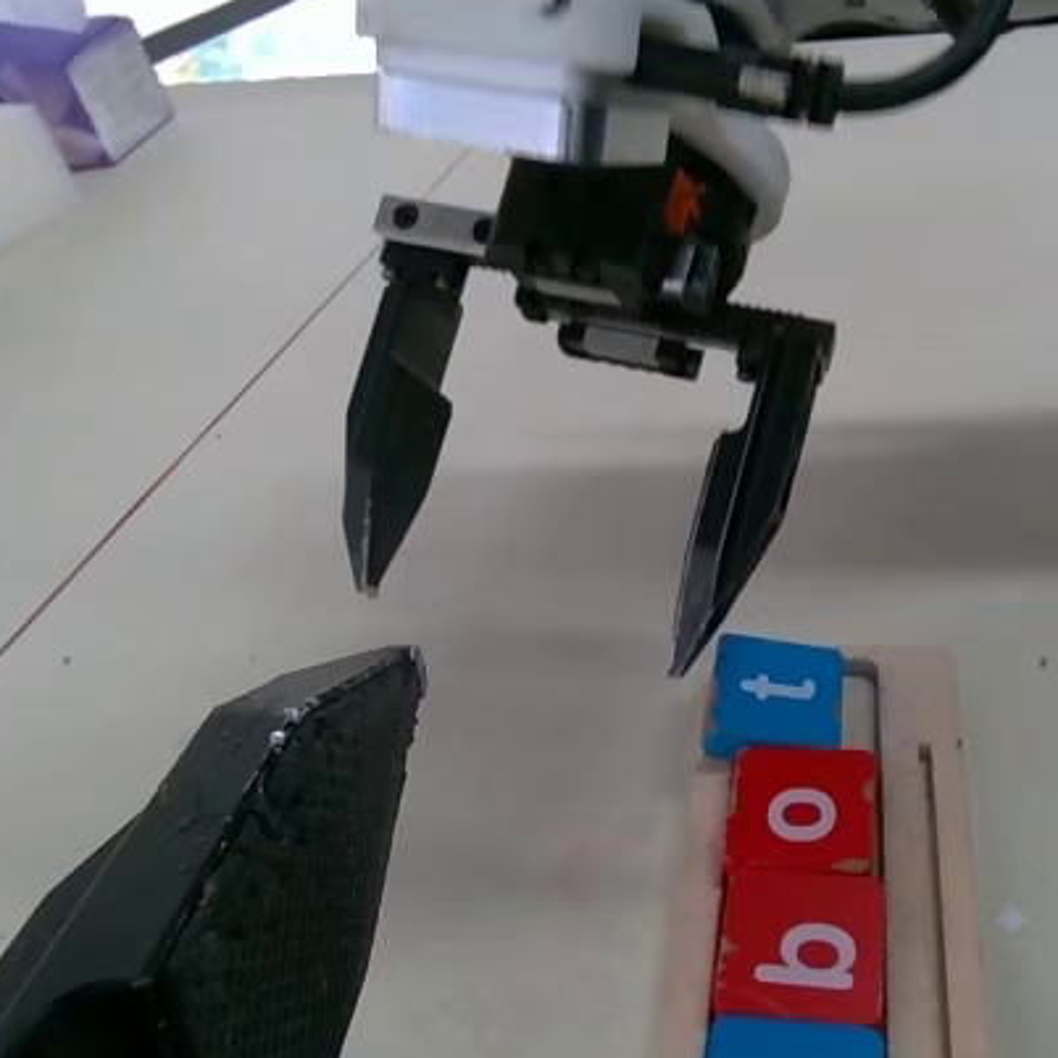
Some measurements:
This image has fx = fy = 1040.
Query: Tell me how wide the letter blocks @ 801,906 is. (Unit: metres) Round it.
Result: Probably around 0.03 metres.
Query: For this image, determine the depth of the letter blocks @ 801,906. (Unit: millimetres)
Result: It's about 205 millimetres away.
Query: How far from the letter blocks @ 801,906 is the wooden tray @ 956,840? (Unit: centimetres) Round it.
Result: My estimate is 4 centimetres.
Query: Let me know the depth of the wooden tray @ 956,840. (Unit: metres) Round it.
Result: Roughly 0.22 metres from the viewpoint.
